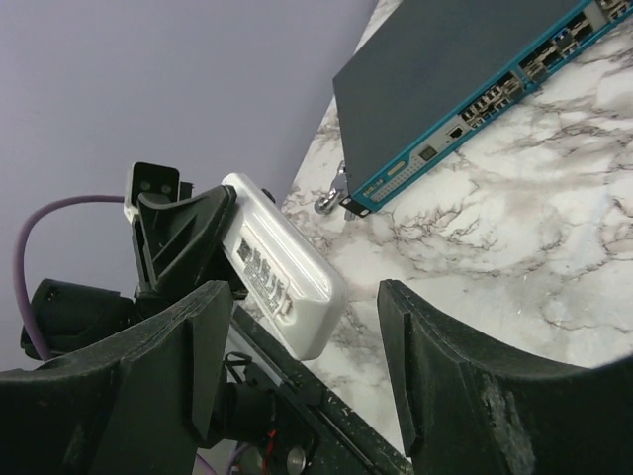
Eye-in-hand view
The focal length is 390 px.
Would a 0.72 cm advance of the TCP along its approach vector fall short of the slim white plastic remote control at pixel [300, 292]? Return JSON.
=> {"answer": true}
